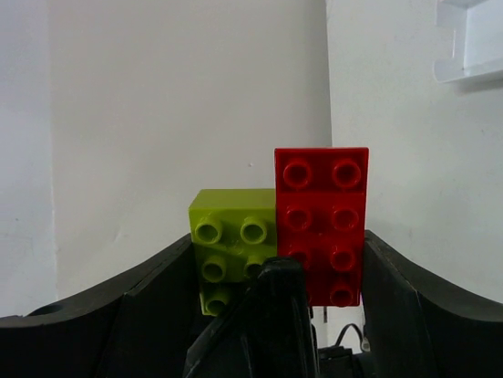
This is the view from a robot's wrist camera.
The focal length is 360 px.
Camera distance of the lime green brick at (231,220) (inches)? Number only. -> 5.1
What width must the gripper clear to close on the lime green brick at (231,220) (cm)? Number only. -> 3.0
